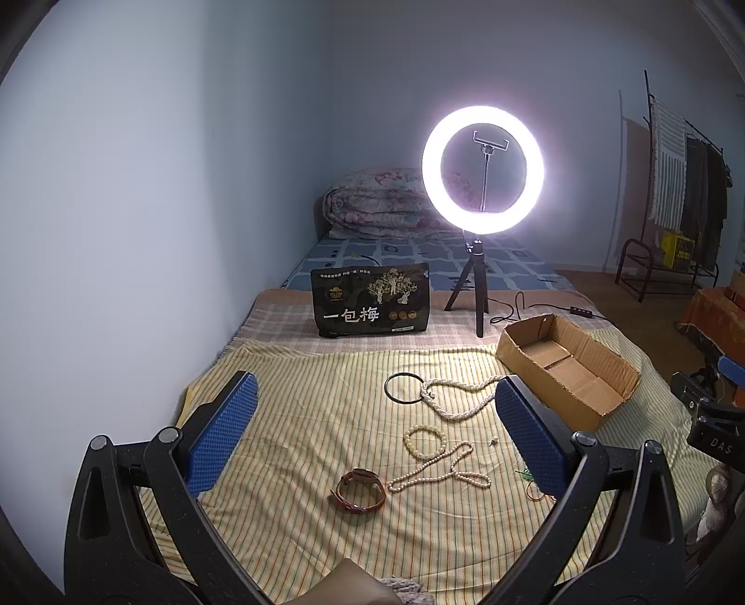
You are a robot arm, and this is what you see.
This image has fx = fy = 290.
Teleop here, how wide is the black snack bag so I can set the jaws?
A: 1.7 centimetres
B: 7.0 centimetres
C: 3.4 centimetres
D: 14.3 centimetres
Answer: D
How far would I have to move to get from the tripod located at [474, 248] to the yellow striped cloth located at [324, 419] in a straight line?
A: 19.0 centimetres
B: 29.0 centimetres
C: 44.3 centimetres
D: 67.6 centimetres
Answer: C
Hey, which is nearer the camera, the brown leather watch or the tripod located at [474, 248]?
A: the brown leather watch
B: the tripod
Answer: A
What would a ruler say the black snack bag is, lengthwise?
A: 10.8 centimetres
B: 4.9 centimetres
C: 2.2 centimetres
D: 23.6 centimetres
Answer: D
